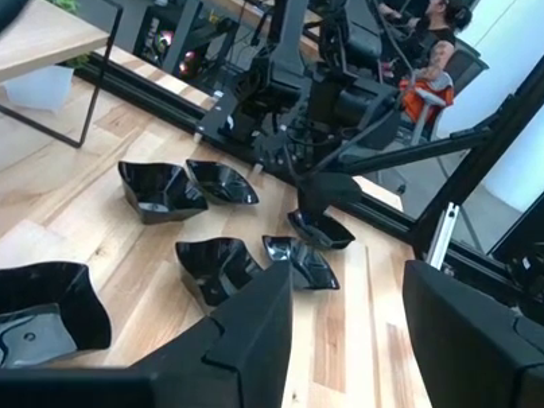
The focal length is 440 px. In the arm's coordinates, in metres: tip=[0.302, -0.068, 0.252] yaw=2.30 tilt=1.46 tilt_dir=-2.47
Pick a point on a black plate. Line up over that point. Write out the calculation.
Black plate: pixel (34, 315)
Where the gripper would land: below the picture
Offset right in the picture ≈ -0.129 m
Offset up in the picture ≈ 0.169 m
Picture right, in the arm's axes = (cos(yaw), sin(yaw)) = (cos(2.30), sin(2.30)) = (-0.666, 0.746)
Picture up, in the arm's axes = (-sin(yaw), cos(yaw)) = (-0.746, -0.666)
Move = offset right × picture right + offset up × picture up = -0.129 × (-0.666, 0.746) + 0.169 × (-0.746, -0.666) = (-0.040, -0.209) m
Target = tip + move = (0.302, -0.068) + (-0.040, -0.209) = (0.262, -0.277) m
Length of the move = √((-0.040)² + (-0.209)²) = 0.213 m
Lined up before the move (within 0.02 m)? 0.213 ≥ 0.02, so no
